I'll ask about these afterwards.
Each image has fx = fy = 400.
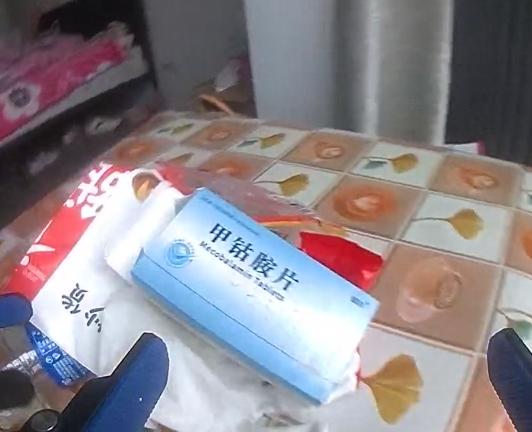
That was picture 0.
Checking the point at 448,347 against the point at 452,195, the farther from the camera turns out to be the point at 452,195.
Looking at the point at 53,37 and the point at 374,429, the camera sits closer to the point at 374,429.
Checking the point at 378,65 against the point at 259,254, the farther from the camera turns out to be the point at 378,65.
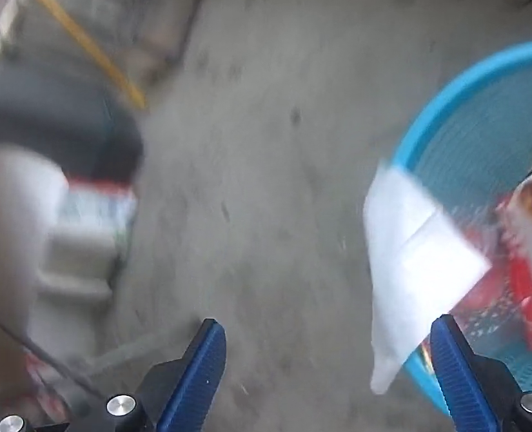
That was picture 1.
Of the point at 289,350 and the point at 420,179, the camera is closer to the point at 420,179.
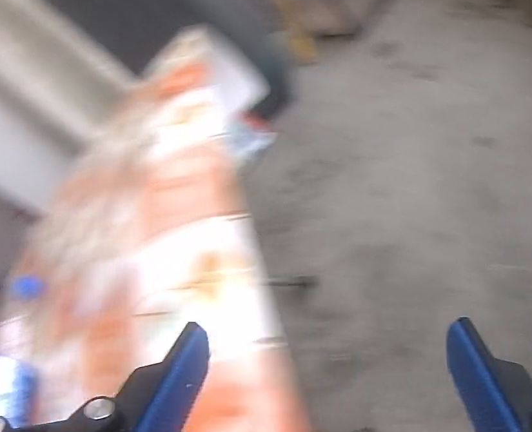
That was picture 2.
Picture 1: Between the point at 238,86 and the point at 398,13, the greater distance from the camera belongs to the point at 238,86.
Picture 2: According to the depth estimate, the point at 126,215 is 327 mm from the camera.
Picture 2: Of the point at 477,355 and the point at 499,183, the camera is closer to the point at 477,355.
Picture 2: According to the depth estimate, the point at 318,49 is 1179 mm from the camera.
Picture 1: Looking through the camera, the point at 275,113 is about 702 mm away.
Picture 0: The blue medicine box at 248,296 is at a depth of 196 mm.
